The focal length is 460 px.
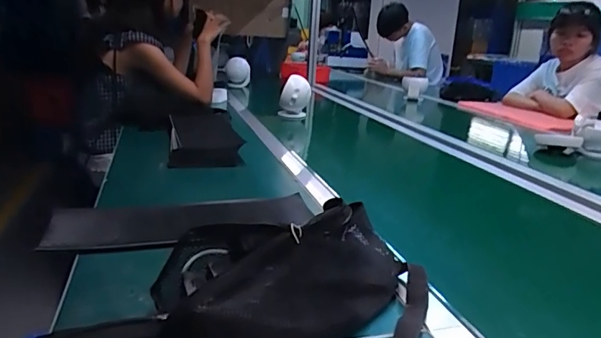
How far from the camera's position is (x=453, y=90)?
88.20 inches

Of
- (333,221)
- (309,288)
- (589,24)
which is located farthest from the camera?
(589,24)

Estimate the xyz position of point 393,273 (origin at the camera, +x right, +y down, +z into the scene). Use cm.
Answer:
(10.5, 11.8, 52.2)

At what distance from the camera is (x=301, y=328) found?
0.430 meters

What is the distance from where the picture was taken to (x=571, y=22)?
1724 millimetres

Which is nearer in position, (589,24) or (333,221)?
(333,221)

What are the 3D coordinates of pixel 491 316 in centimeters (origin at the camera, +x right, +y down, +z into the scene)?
(46.5, 35.8, 113.0)

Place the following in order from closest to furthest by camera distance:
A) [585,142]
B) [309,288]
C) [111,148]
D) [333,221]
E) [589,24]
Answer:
[309,288] → [333,221] → [585,142] → [111,148] → [589,24]

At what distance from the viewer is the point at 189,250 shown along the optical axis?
1.548 ft

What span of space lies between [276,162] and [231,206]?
32.6 centimetres

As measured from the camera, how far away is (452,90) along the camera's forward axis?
7.348 feet

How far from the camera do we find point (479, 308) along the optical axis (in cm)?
120.6

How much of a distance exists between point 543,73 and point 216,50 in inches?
53.61

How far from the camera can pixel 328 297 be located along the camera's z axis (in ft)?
1.527

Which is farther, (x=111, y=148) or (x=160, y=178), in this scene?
(x=111, y=148)

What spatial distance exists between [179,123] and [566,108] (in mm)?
1442

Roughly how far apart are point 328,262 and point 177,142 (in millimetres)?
660

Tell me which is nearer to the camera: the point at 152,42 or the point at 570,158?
the point at 570,158

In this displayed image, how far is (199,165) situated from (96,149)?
766mm

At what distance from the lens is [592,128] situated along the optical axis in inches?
48.27

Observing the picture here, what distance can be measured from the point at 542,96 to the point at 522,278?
3.805 ft

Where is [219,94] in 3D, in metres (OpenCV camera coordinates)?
(-0.295, -0.271, 1.690)

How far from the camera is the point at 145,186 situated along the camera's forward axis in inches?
39.93
